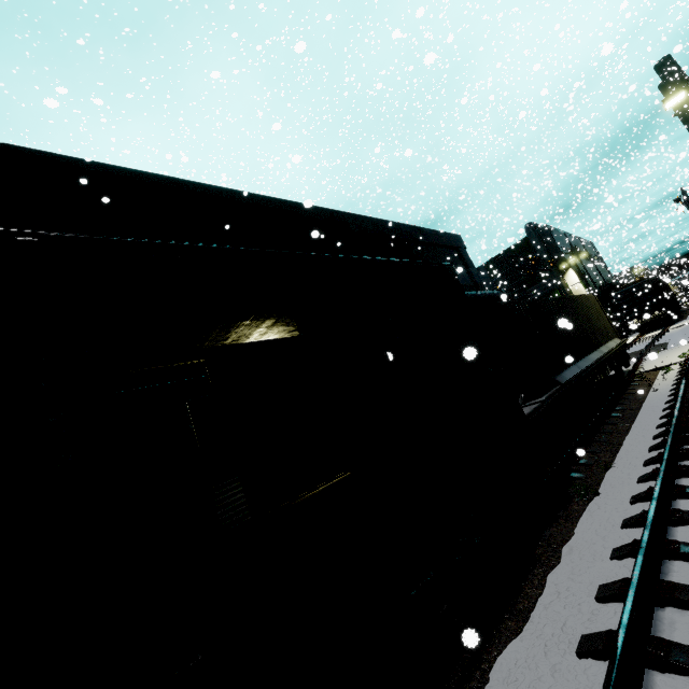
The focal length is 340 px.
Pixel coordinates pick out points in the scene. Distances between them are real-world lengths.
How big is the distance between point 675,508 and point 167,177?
1279 cm

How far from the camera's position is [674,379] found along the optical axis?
1170 centimetres

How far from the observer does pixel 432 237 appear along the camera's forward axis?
63.0 ft

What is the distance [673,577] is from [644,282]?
40.2 metres

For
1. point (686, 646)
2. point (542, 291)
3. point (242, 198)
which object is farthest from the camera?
point (542, 291)

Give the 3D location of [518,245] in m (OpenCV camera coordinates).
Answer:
(20.79, -11.78, 41.19)

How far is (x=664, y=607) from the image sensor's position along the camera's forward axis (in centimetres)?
318

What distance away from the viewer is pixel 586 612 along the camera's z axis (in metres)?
3.53

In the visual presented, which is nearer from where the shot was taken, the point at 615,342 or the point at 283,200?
the point at 283,200

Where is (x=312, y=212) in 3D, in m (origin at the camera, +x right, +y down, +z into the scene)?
(-1.24, -5.13, 13.41)

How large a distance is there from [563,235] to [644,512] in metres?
49.0

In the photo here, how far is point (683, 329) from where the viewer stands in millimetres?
25953

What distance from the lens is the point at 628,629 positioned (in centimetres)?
278

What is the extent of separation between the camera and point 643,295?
110 ft

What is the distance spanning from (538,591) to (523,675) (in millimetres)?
1289

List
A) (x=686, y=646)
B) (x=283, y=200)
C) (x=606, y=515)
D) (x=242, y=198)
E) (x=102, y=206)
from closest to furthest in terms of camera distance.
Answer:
(x=686, y=646)
(x=606, y=515)
(x=102, y=206)
(x=242, y=198)
(x=283, y=200)

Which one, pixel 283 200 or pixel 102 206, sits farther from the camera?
pixel 283 200

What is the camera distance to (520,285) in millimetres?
21688

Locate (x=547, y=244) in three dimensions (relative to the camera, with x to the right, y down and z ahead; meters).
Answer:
(22.88, -11.23, 38.84)

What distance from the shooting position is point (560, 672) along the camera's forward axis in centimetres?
300

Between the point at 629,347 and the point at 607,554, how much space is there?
1263 inches

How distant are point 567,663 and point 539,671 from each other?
0.26 meters

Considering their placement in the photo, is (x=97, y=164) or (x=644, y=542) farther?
(x=97, y=164)
